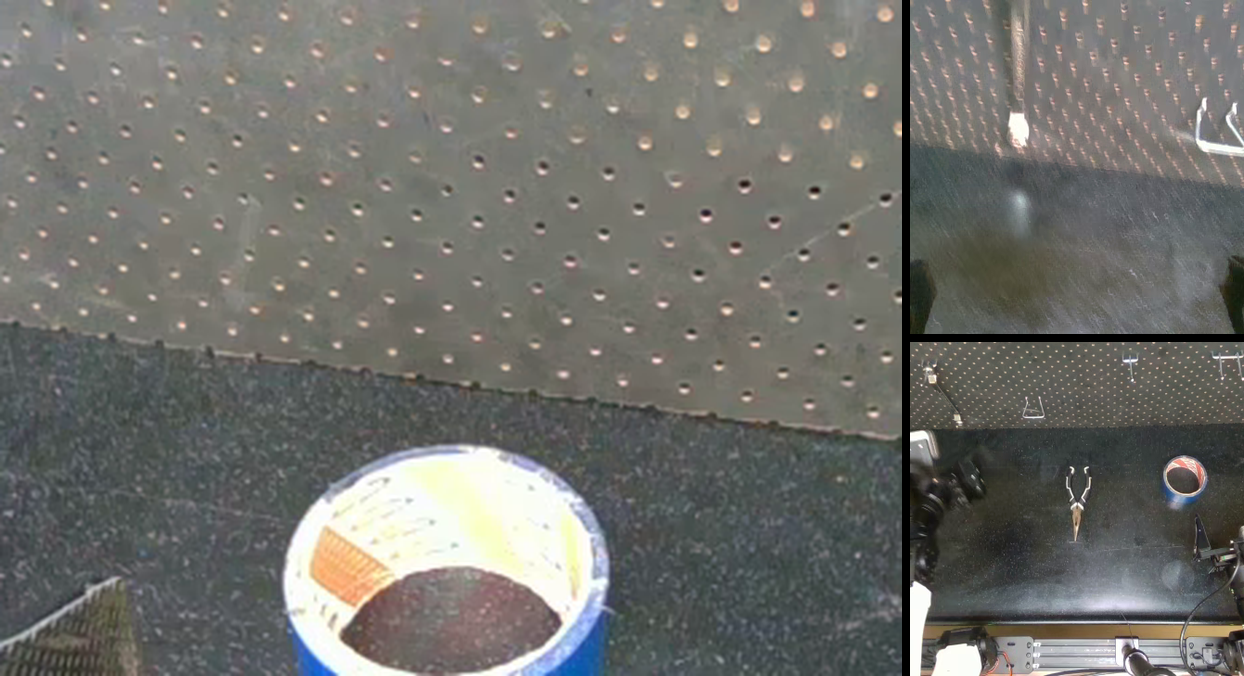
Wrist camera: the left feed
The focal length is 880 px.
Tell me the sideways distance I'd have to cover to line up with the blue tape roll at pixel column 452, row 618. Reply in plain English.
Looks like 37 millimeters left.
Tell me whether the jaws would still fall short of the blue tape roll at pixel column 452, row 618 once pushed 200 millimeters along their axis.
No.
